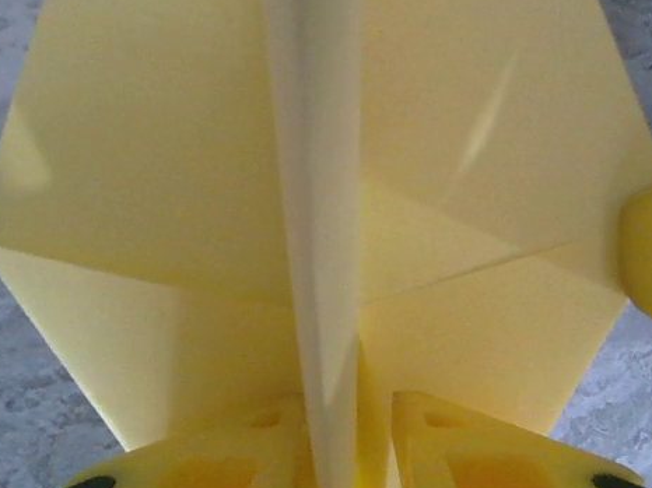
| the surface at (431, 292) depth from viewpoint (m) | 0.075 |
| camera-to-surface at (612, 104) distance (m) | 0.072 |
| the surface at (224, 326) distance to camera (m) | 0.076 |
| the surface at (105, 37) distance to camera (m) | 0.068 |
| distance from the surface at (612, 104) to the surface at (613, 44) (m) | 0.008 |
